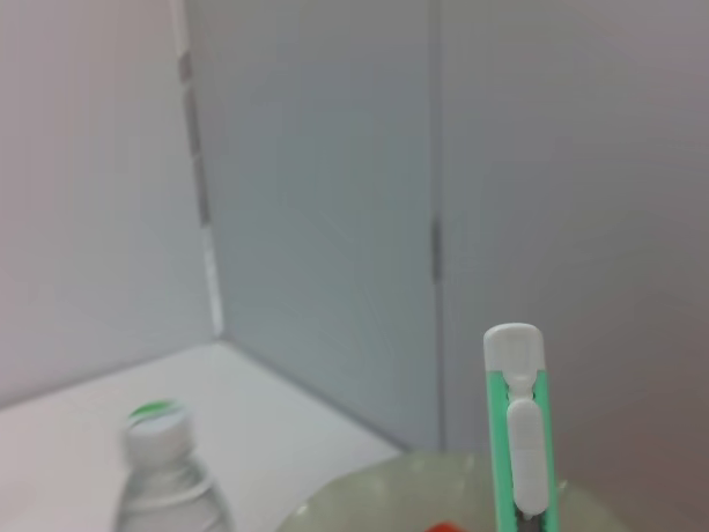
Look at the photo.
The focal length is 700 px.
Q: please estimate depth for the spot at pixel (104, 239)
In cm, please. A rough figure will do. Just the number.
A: 77
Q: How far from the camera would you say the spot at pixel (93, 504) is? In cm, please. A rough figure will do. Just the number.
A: 57
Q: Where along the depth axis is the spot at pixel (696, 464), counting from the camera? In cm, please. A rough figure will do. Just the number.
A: 39
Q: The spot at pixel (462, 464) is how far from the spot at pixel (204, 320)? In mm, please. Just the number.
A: 460
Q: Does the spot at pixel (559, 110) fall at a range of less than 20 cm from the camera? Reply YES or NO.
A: NO
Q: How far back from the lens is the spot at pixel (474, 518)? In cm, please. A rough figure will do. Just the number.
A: 48
